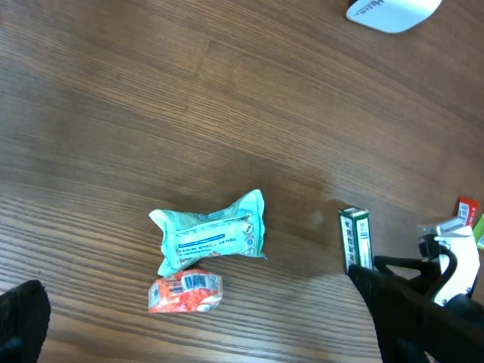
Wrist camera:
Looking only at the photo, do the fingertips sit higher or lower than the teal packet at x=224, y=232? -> Lower.
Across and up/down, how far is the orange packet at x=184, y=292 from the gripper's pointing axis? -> Left: 2.9 centimeters, down: 17.2 centimeters.
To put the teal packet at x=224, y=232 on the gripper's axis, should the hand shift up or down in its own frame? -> Down.
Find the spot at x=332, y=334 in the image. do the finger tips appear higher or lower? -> Higher.
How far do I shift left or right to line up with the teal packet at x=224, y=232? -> Right: 1.2 centimeters.
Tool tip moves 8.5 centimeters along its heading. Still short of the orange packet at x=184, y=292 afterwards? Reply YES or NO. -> YES.
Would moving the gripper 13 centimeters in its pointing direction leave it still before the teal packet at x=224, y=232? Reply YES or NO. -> YES.
